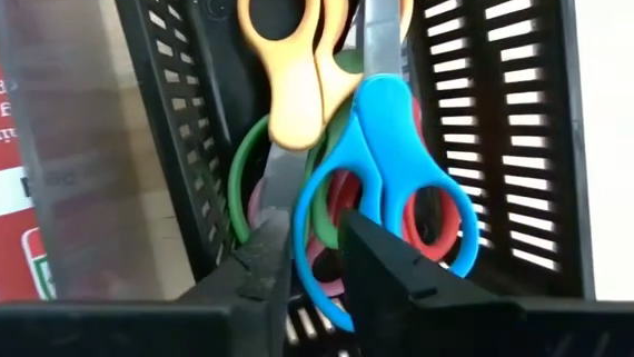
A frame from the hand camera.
Input: How far does the camera sit from the blue scissors seen at (389, 168)?
A: 0.11 meters
B: 0.06 meters
Output: A
Input: How far left or right should I steer the arm to line up with the blue scissors seen at (389, 168)?
A: 0.02 meters to the left
B: 0.02 meters to the right
Output: B
